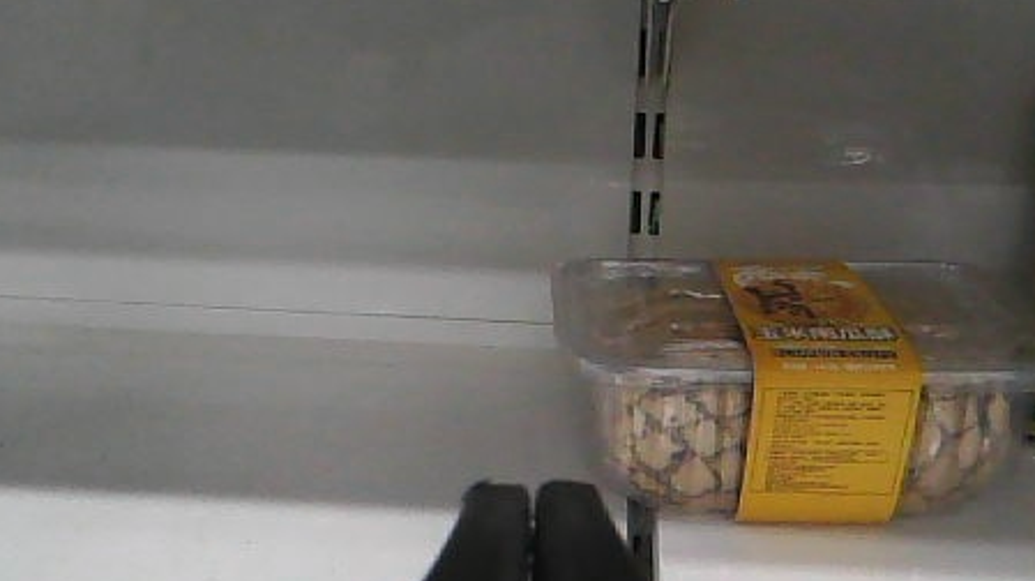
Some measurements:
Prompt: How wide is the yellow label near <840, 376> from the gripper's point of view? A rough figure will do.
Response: That'd be about 7 centimetres.

